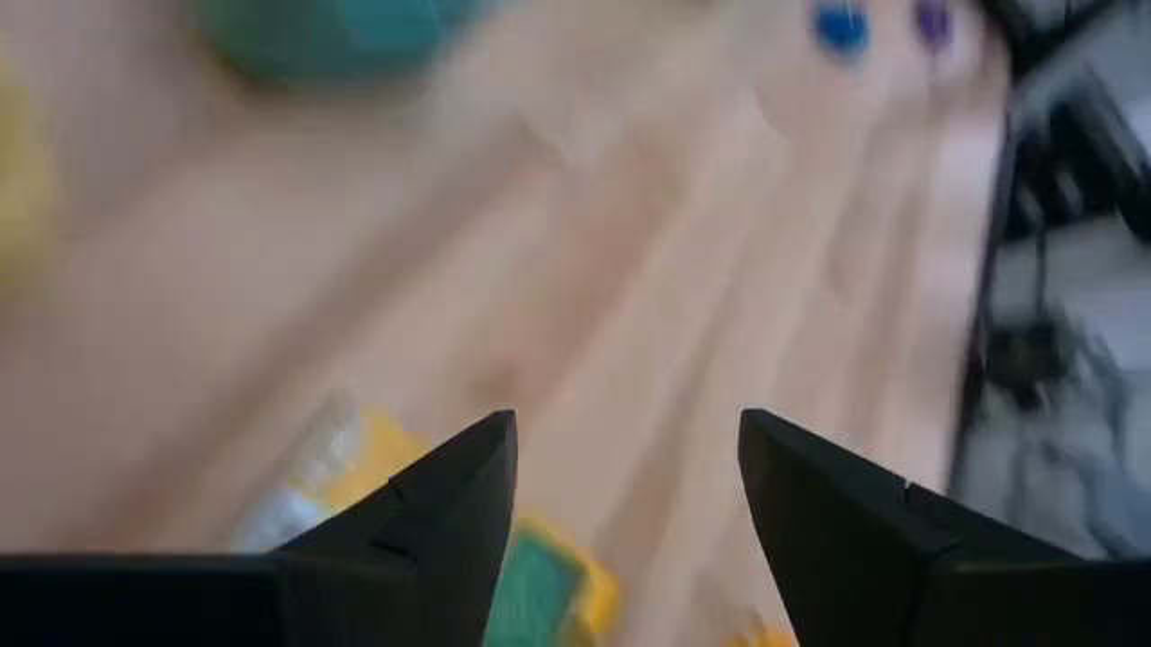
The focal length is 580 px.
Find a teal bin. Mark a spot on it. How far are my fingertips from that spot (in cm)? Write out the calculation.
Where the fingertips would meet: at (634, 430), depth ~ 11.0 cm
Teal bin: at (290, 42), depth ~ 16.7 cm
Forward = object depth - fingertip depth = 16.7 - 11.0 = 5.7 cm
Right of the fingertips ~ -9.4 cm
Down from the fingertips ~ -10.2 cm
Straight-line distance = sqrt(forward**2 + right**2 + down**2) = sqrt(5.7**2 + (-9.4)**2 + (-10.2)**2) = 15.0 cm
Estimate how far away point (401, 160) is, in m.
0.208
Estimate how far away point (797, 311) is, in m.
0.306
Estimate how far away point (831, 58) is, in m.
0.401
